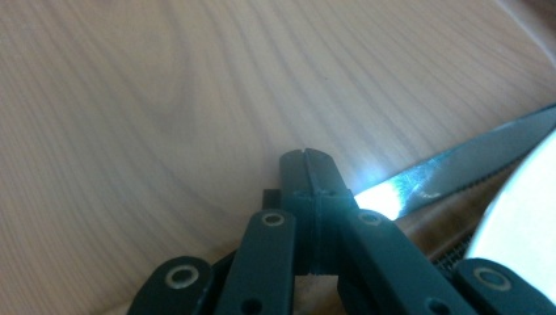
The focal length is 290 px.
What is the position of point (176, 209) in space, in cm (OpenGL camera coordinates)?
(-4.1, -2.1, -11.4)

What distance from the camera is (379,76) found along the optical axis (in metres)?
0.12

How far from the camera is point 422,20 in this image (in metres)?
0.12

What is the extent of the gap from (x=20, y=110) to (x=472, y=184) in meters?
0.19

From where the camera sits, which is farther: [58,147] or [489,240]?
[58,147]

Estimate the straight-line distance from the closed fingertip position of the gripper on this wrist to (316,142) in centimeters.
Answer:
1.5

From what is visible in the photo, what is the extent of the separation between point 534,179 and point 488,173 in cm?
3.4

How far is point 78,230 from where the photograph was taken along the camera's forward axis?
0.378 feet

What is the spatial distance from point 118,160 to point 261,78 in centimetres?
6.9

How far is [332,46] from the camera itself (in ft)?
0.39

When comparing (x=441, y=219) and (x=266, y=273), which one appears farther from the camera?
(x=441, y=219)

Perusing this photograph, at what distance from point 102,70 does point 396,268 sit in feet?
0.45

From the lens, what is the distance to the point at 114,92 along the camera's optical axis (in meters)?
0.12

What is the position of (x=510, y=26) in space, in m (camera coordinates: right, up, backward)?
(0.096, 0.053, -0.116)

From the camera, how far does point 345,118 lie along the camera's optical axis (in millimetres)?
116

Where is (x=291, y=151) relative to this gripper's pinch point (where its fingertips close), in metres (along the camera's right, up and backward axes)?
(-0.003, 0.009, -0.002)

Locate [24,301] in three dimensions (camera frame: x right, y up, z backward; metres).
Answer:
(-0.100, -0.057, -0.112)

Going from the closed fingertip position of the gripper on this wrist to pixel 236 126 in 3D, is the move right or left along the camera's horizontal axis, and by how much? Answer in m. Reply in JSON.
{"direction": "left", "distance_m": 0.026}

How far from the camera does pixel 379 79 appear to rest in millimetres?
117

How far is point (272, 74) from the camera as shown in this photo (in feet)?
0.39

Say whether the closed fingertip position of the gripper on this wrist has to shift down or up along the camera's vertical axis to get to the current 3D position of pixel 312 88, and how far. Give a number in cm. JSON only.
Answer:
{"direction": "up", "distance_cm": 3.5}

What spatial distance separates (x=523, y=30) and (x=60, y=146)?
19.9 cm

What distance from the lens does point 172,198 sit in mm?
115

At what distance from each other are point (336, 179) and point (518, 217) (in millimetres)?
51
